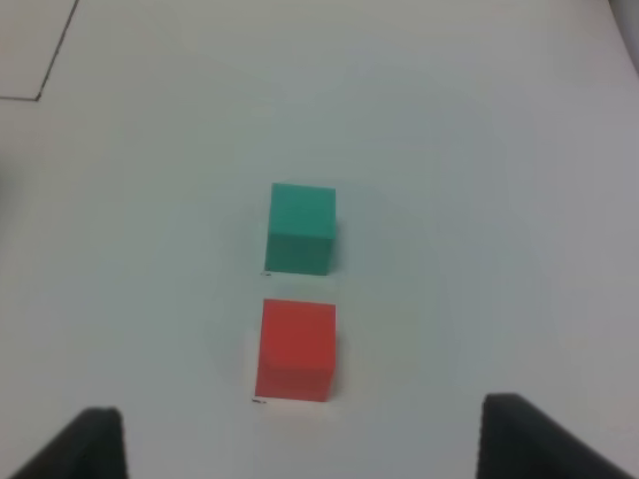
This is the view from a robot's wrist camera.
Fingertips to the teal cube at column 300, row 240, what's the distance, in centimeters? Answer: Something like 29.9cm.
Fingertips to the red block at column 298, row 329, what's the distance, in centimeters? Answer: Something like 25.3cm.
